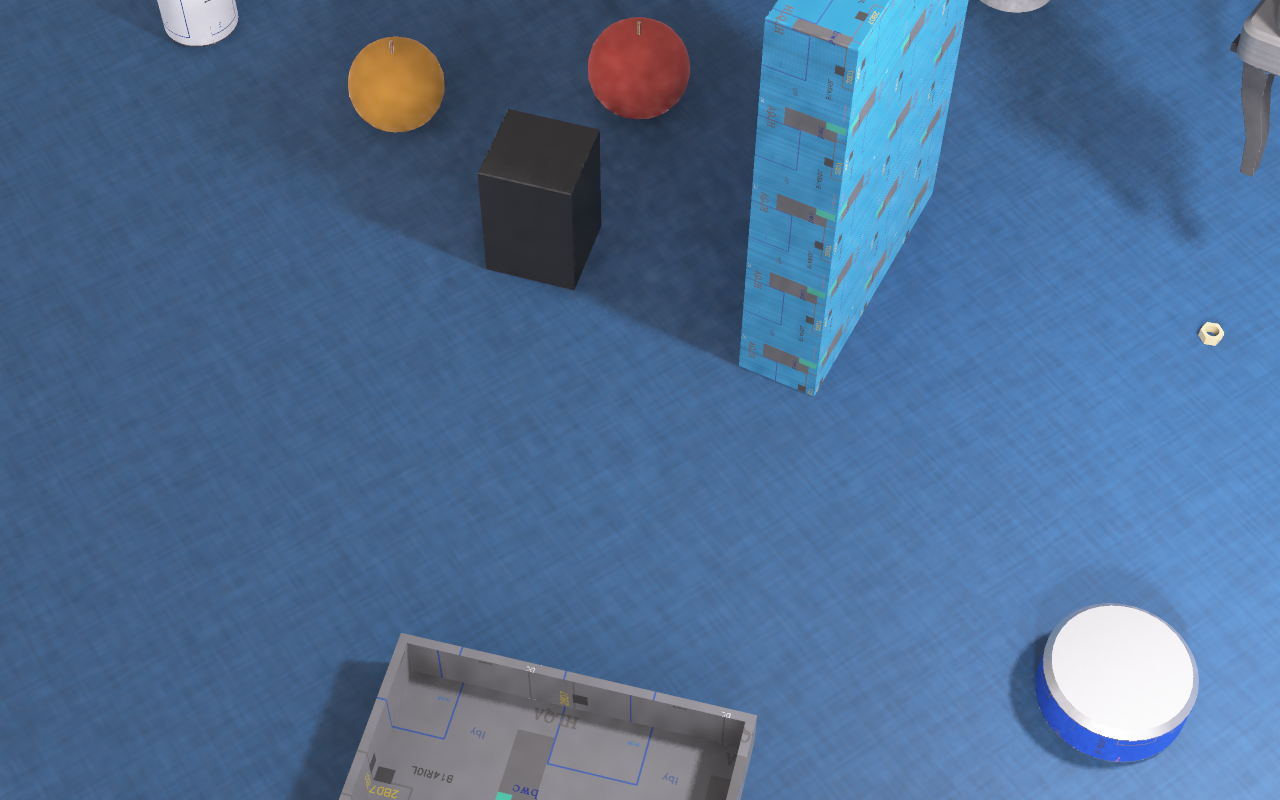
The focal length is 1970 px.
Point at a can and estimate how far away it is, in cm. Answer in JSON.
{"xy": [1116, 682], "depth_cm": 107.6}
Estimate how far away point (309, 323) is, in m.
1.26
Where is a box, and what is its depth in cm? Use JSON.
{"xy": [839, 168], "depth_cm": 106.2}
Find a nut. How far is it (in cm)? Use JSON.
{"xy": [1212, 329], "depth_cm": 126.0}
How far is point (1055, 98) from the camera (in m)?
1.38
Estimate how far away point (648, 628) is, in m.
1.13
